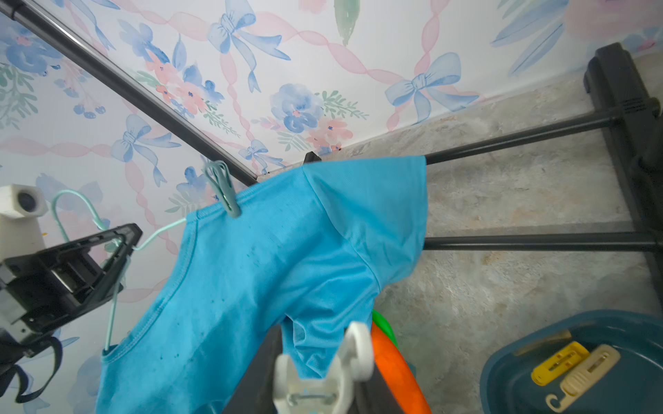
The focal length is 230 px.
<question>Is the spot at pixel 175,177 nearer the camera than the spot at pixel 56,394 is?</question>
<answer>no</answer>
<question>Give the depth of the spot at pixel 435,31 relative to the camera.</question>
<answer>39.7 cm</answer>
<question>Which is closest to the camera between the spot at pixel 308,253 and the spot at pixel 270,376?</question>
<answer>the spot at pixel 270,376</answer>
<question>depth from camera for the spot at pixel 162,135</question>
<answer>75.2 cm</answer>
